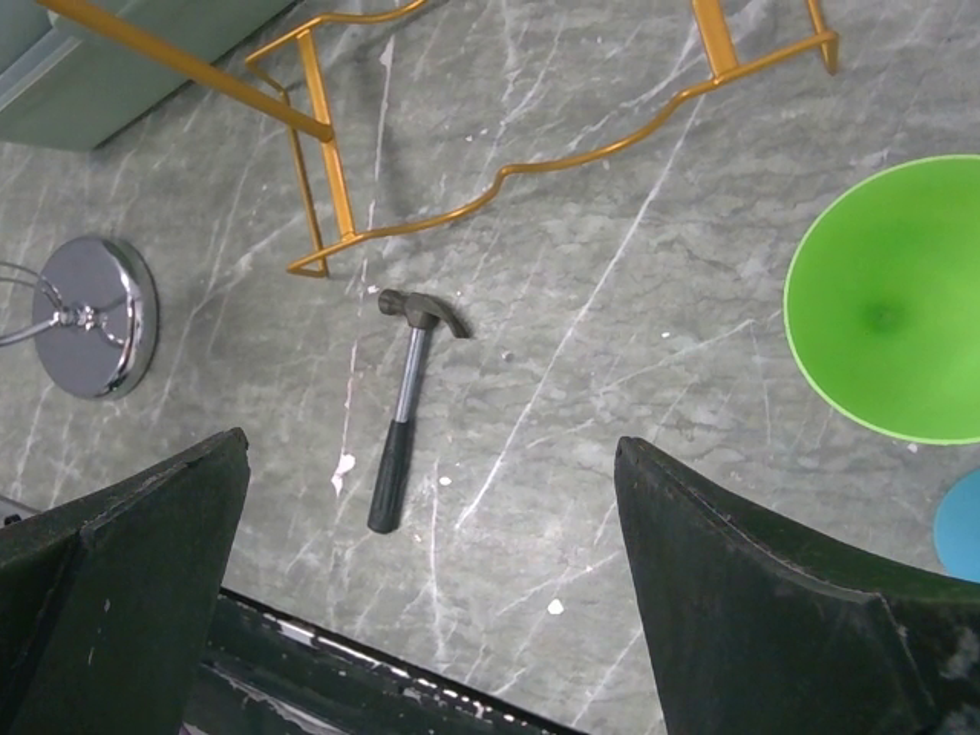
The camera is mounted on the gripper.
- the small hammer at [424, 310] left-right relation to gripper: left
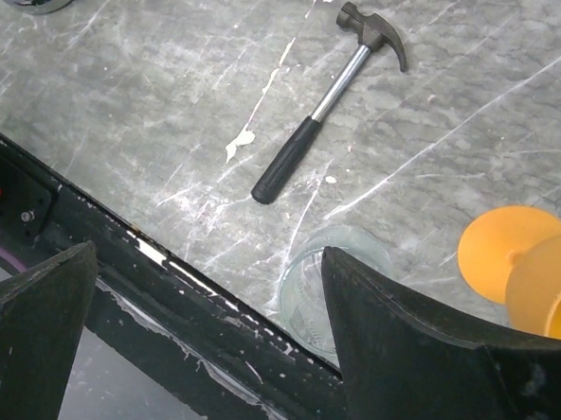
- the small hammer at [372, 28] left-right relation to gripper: right
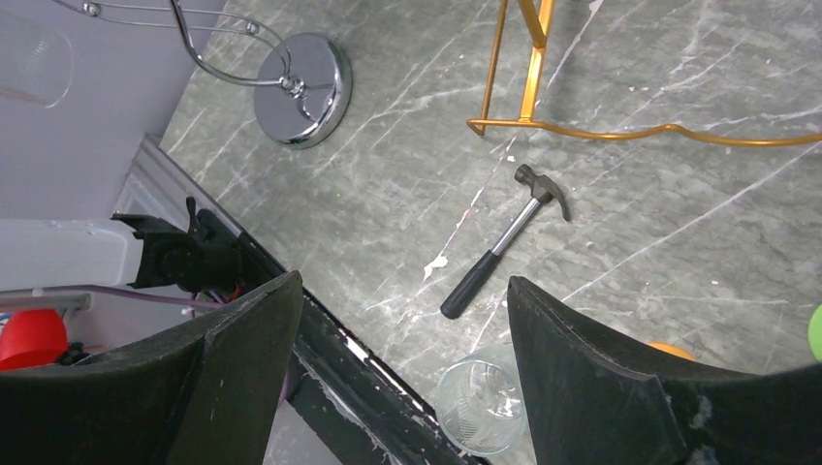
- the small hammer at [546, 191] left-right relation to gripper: right
